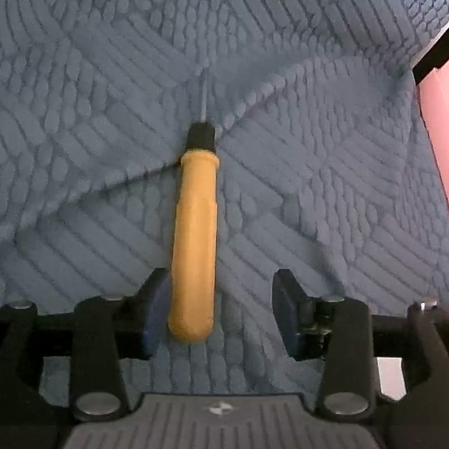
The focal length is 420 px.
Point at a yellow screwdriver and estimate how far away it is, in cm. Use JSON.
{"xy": [191, 318], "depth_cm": 17.4}
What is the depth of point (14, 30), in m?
0.221
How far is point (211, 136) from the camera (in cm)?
23.9
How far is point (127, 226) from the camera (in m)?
0.202
